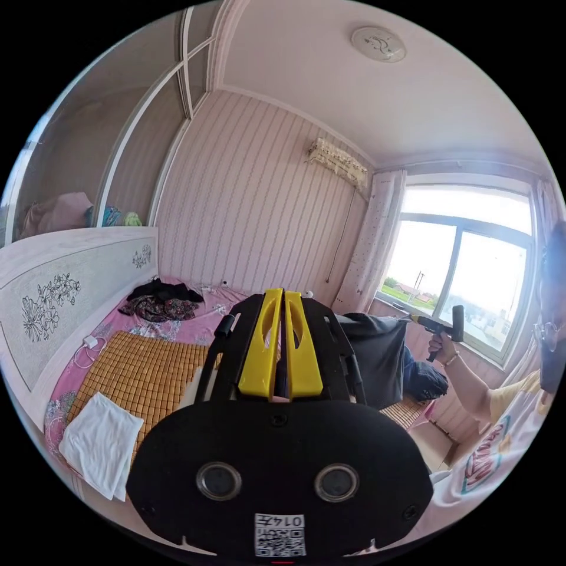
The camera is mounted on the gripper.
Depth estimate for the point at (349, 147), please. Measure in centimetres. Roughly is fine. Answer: roughly 182 centimetres
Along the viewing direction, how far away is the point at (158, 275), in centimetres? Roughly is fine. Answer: roughly 160 centimetres
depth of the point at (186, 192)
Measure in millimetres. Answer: roughly 1424 millimetres
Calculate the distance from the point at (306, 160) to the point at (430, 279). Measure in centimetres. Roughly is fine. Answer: roughly 219 centimetres
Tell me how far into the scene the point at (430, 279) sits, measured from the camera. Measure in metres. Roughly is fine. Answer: roughly 1.66 metres
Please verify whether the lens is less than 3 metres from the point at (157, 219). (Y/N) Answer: Y
